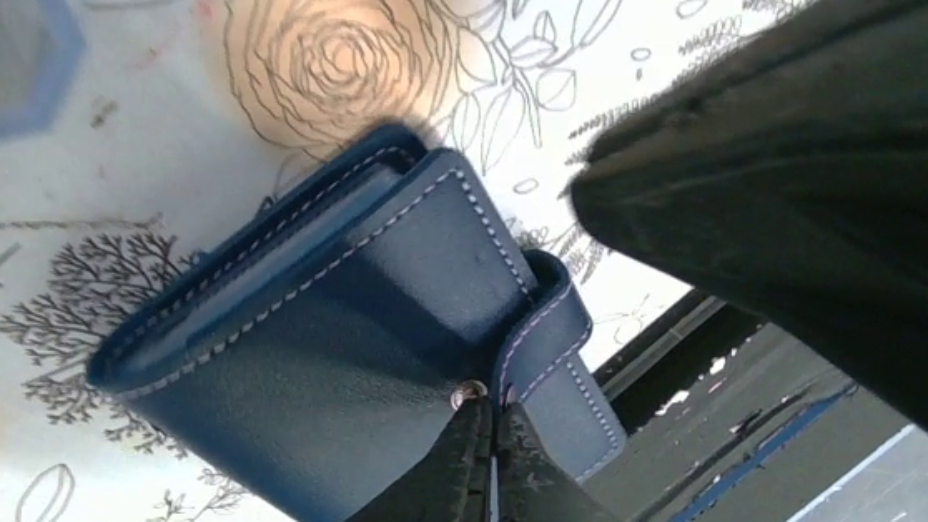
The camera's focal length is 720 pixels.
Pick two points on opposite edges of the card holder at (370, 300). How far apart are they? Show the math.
Actual size ≈ 8.0 cm
Opposite edges: (244, 484), (544, 252)
Size in pixels = √((544 − 244)² + (484 − 252)²) = 379 px
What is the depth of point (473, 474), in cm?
10.0
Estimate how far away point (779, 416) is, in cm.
24.8
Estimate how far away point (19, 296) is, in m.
0.121
